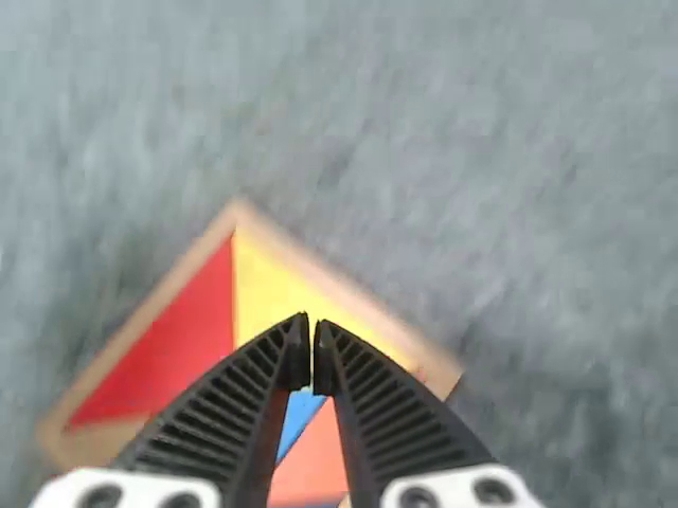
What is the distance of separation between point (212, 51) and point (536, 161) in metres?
0.171

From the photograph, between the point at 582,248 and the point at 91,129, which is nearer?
the point at 582,248

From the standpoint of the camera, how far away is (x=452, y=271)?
0.200 metres

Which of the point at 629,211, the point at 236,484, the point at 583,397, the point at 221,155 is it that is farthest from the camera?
the point at 221,155

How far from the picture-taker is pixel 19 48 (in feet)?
0.864

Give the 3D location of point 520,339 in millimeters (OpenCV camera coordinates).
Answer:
(67, 33, 188)

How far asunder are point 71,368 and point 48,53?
0.571 feet

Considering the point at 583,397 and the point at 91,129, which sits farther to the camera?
the point at 91,129

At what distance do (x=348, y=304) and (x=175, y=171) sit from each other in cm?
10.8

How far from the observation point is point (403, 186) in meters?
0.216

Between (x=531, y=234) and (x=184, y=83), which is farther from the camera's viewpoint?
(x=184, y=83)

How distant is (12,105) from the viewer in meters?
0.252

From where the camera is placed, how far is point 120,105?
245 mm

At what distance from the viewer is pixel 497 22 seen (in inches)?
9.30

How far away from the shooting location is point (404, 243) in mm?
207

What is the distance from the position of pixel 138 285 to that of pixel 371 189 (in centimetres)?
11.3

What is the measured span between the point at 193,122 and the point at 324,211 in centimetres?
8.4

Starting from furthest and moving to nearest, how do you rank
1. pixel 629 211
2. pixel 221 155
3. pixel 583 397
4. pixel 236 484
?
pixel 221 155, pixel 629 211, pixel 583 397, pixel 236 484

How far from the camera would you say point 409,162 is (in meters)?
0.219

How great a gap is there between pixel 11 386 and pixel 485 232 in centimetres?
21.4

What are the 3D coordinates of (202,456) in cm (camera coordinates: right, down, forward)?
(-2.5, 3.4, 8.2)

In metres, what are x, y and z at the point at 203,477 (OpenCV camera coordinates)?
(-0.024, 0.036, 0.078)

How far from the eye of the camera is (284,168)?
22.5 cm
